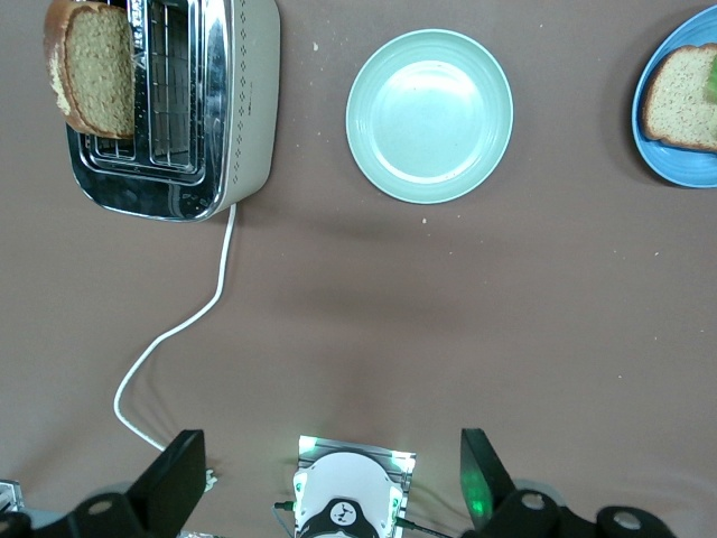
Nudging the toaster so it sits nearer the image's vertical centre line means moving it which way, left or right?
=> right
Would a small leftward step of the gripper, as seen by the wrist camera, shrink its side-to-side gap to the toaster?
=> yes
